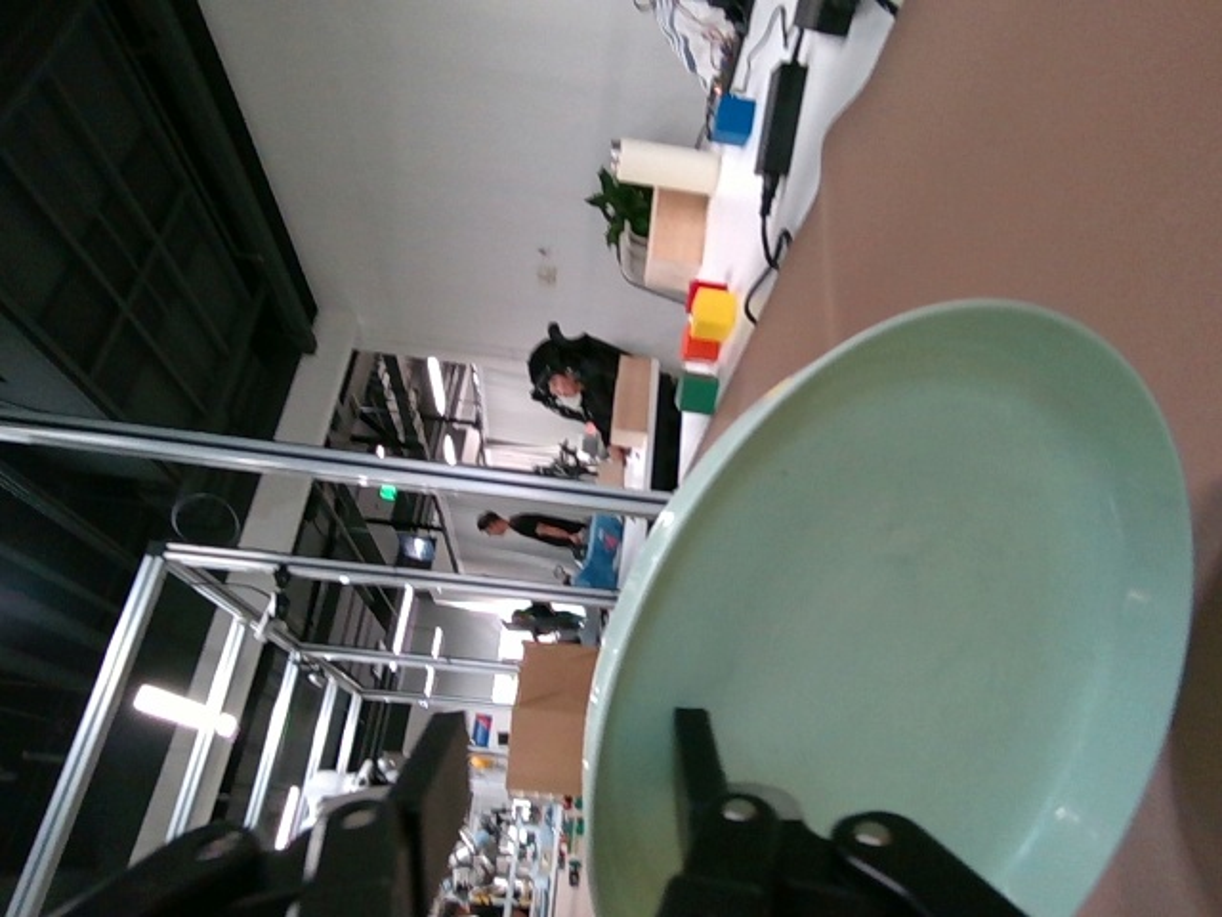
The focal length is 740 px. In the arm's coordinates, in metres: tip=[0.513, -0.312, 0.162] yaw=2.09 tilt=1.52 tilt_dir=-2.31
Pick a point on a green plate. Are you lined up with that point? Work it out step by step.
Green plate: at (917, 612)
Spot straight below the gripper: (753, 765)
Error right in the image ≈ 0.028 m
Error up in the image ≈ 0.027 m
Image right, in the arm's axes = (cos(yaw), sin(yaw)) = (cos(2.09), sin(2.09)) = (-0.496, 0.868)
Image up, in the arm's axes = (-sin(yaw), cos(yaw)) = (-0.868, -0.496)
Move = error right · image right + error up · image up = 0.028 · (-0.496, 0.868) + 0.027 · (-0.868, -0.496) = (-0.037, 0.011) m
Goal = tip + move = (0.513, -0.312) + (-0.037, 0.011) = (0.476, -0.301) m
Distance to move = √((-0.037)² + 0.011²) = 0.039 m
Lined up (within 0.02 m)? 0.039 ≥ 0.02, so no
